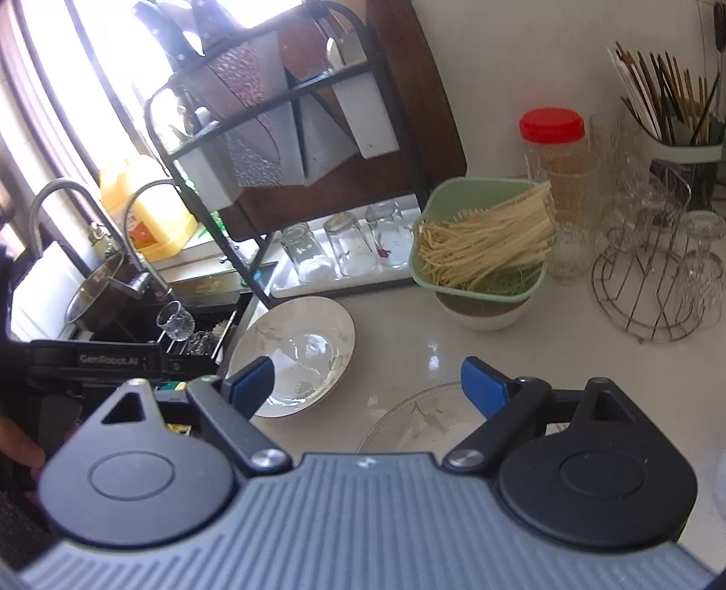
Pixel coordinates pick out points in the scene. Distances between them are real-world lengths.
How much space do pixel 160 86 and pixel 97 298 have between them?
0.68 meters

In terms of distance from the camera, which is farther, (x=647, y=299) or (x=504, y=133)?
(x=504, y=133)

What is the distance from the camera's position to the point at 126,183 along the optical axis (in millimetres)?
618

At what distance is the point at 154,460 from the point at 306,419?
34.8cm

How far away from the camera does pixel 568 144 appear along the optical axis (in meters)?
0.34

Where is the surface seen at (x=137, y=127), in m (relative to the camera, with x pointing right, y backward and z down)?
(-0.561, -0.610, -0.373)

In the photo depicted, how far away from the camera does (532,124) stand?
1.175 feet

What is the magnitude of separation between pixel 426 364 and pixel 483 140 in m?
0.33

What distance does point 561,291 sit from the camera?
0.37m

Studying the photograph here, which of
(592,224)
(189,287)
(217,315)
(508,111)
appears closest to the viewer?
(592,224)

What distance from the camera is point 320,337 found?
0.45 meters

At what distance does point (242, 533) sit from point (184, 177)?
1.491ft

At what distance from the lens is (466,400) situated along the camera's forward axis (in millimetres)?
293

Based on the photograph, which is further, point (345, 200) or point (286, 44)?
point (345, 200)

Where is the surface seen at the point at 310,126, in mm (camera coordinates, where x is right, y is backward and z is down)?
(-65, -345, -172)

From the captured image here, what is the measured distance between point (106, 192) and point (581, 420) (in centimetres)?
94.3

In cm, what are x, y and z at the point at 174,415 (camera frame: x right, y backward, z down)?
(-5.4, -7.7, 3.8)

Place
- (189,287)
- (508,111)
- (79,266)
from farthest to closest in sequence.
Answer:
(79,266)
(189,287)
(508,111)

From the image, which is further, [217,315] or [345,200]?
[217,315]

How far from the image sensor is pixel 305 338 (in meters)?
0.46

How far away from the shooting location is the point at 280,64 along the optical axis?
0.28 meters

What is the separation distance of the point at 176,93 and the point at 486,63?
1.316 ft

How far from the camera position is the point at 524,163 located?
1.480 feet
